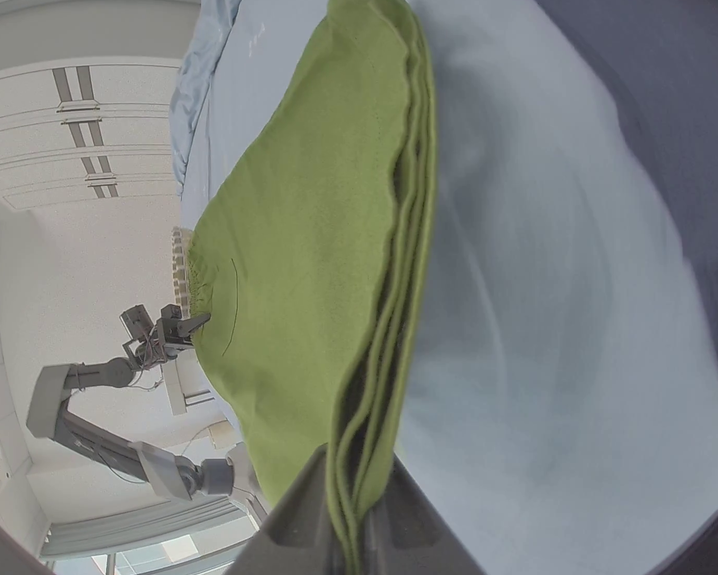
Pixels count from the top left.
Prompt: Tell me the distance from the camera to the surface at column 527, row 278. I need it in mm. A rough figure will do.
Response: 89 mm

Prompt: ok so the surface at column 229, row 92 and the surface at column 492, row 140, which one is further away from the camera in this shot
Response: The surface at column 229, row 92

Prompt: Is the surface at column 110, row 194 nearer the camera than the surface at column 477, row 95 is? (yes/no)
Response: No

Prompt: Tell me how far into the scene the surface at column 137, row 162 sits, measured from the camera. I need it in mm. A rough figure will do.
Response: 1461 mm

